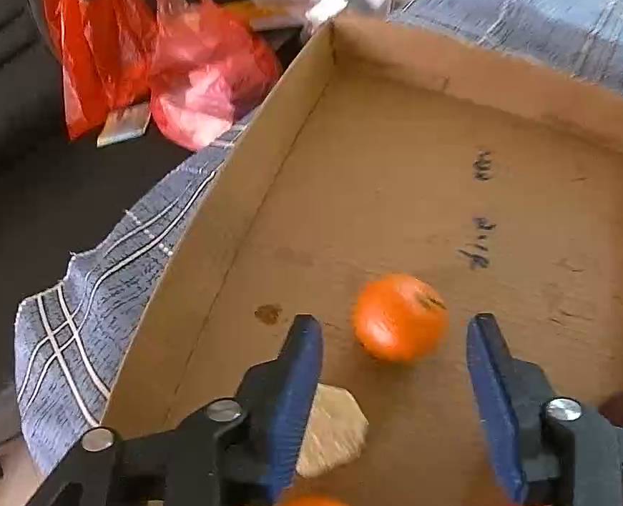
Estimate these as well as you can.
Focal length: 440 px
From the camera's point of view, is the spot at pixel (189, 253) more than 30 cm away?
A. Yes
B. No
B.

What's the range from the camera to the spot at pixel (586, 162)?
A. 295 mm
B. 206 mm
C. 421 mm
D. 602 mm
B.

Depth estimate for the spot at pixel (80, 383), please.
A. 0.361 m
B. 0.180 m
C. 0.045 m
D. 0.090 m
B.

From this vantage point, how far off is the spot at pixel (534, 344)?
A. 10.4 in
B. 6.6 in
B.

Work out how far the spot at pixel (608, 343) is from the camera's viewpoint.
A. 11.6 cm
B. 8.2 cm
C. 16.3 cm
C.

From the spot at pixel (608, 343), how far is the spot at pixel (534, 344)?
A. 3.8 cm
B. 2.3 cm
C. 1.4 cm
A.

